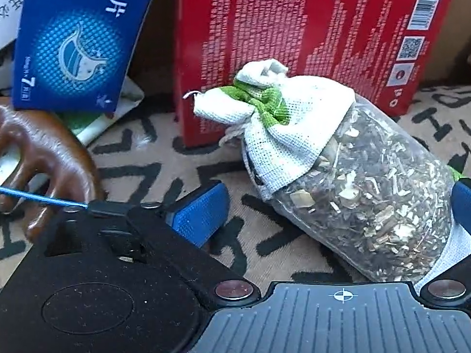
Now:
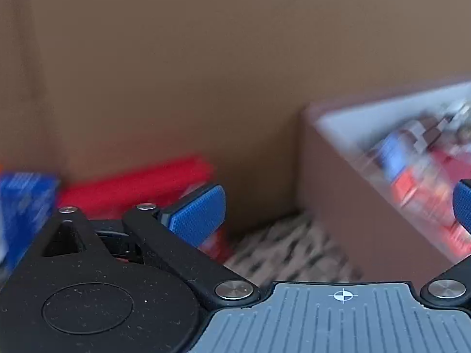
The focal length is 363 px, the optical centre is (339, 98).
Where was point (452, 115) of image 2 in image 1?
out of view
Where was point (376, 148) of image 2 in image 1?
out of view
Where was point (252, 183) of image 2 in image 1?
[446, 21]
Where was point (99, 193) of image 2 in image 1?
out of view
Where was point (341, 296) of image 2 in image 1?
on the gripper
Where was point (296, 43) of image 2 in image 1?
out of view
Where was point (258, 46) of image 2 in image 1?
out of view
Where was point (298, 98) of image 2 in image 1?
out of view
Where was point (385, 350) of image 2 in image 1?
on the gripper
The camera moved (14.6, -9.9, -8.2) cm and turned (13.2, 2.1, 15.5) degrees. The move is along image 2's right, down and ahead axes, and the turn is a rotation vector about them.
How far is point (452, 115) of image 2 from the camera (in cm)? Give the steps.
In image 1: out of view, so can't triangulate
Depth ≈ 43.0 cm
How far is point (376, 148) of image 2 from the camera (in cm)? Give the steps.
In image 1: out of view, so can't triangulate
Depth ≈ 38.6 cm
